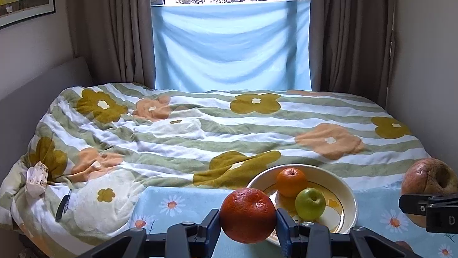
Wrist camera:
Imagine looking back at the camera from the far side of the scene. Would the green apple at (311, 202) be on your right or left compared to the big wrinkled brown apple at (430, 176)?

Right.

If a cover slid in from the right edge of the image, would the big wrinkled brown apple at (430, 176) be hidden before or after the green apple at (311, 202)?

Before.

